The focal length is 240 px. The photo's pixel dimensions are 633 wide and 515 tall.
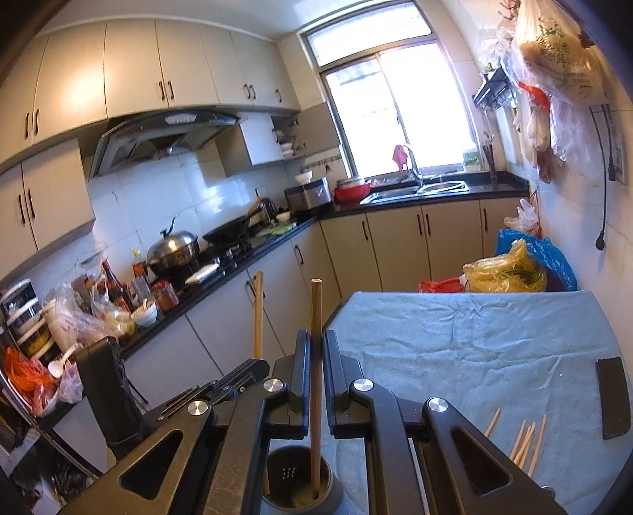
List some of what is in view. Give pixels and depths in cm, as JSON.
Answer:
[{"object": "blue-grey cloth", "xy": [455, 337], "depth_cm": 40.7}]

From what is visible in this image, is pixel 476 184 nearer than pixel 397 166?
Yes

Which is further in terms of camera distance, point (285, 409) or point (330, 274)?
point (330, 274)

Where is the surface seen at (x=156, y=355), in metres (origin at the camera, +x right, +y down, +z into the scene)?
(-0.586, 0.308, 0.742)

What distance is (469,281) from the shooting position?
760 millimetres

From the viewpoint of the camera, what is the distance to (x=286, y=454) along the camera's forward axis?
21.6 centimetres

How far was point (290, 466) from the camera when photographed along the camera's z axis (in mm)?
223

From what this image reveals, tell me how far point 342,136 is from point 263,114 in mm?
725

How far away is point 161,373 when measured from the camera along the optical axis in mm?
750

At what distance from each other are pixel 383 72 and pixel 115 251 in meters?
2.302

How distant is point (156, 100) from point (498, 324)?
62.59 inches

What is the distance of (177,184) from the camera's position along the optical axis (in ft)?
4.380

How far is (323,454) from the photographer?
28.4 cm

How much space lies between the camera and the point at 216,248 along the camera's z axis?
137.2cm

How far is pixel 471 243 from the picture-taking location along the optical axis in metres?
1.229

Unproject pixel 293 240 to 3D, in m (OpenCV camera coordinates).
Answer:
(-0.113, -0.203, 1.464)

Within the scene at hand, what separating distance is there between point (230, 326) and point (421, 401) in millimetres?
927

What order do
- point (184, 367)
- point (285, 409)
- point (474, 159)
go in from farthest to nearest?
1. point (474, 159)
2. point (184, 367)
3. point (285, 409)
